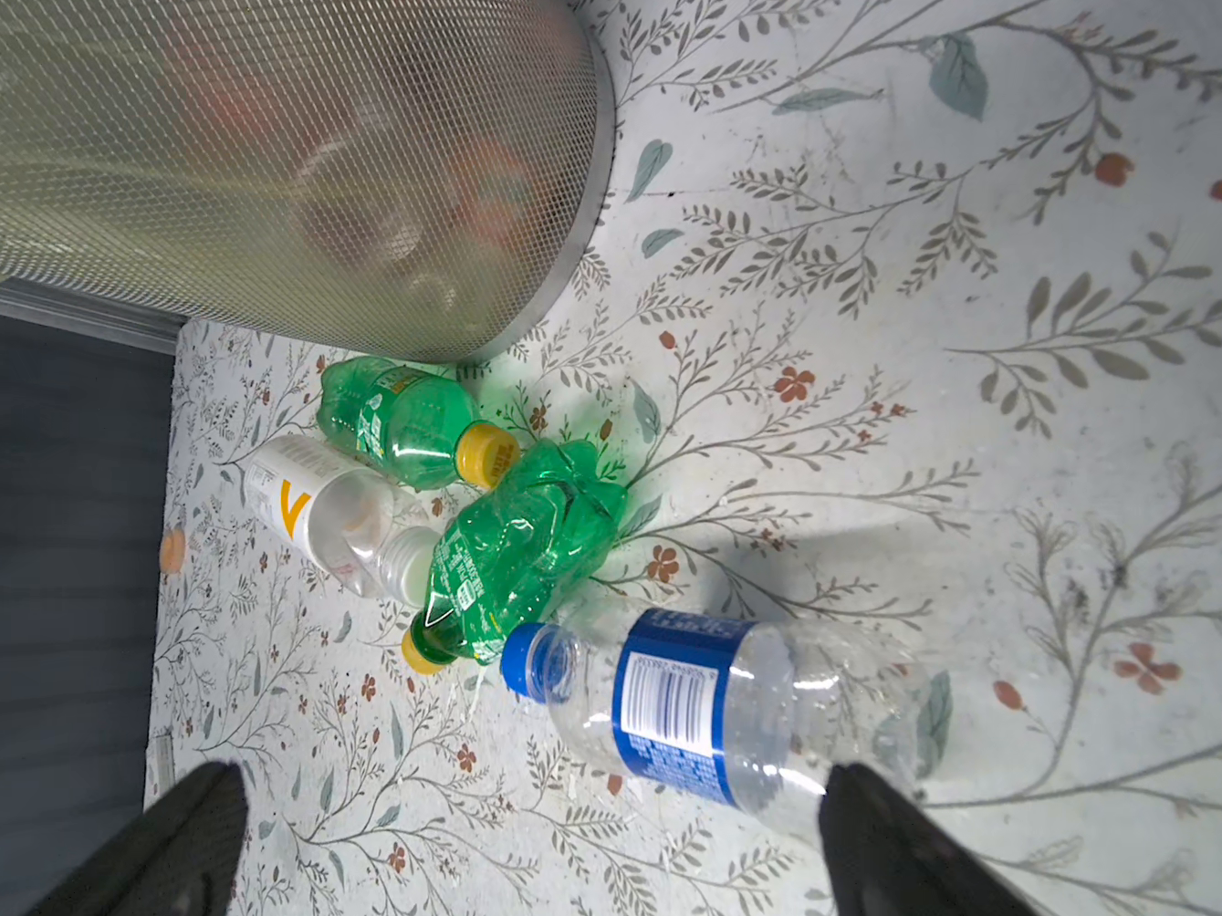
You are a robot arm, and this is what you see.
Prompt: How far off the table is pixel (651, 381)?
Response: 0 millimeters

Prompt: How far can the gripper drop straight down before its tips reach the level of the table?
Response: 167 millimeters

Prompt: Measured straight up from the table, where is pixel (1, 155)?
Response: 231 millimeters

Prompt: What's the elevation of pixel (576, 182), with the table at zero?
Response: 21 millimeters

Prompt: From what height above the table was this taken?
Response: 241 millimeters

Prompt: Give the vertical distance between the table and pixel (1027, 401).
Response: 0 millimeters

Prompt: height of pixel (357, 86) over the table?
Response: 141 millimeters

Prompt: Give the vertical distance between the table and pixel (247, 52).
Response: 179 millimeters

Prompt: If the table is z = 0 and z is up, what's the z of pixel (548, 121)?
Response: 47 millimeters

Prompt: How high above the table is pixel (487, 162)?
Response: 74 millimeters

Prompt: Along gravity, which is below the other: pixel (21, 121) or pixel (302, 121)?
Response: pixel (302, 121)

